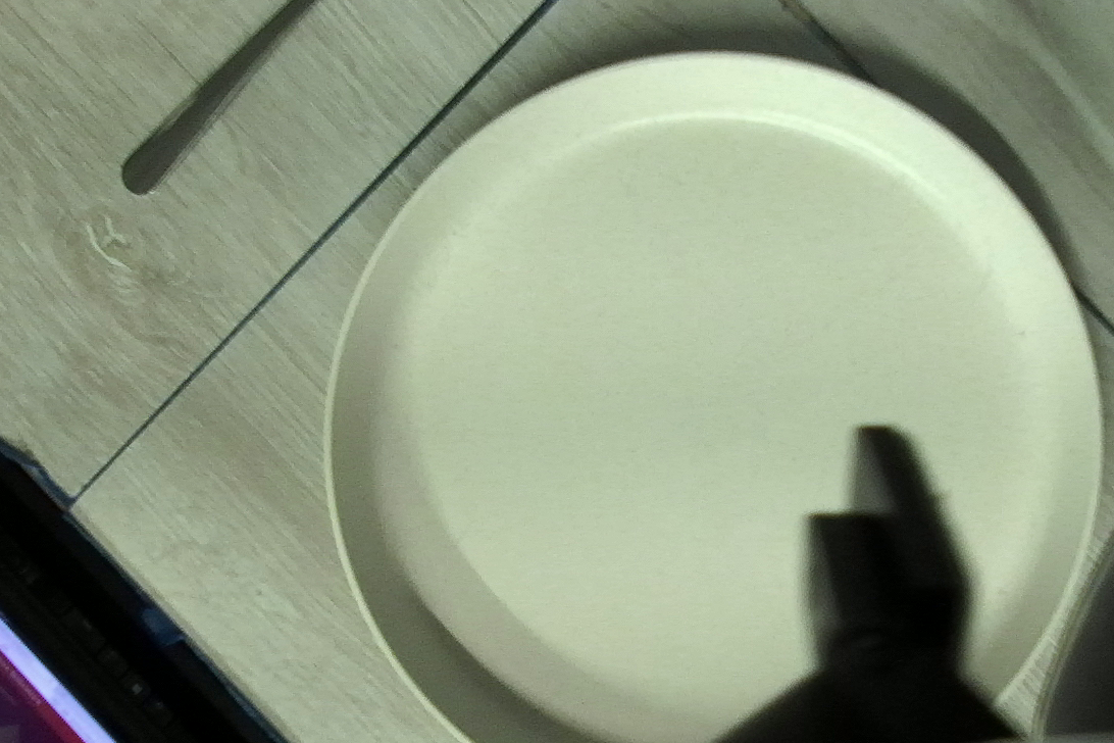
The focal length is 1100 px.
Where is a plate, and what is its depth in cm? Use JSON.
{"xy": [714, 265], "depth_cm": 37.7}
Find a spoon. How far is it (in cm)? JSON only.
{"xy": [149, 162], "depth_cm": 39.1}
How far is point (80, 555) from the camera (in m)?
0.399
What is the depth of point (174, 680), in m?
0.399
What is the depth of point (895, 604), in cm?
11.9
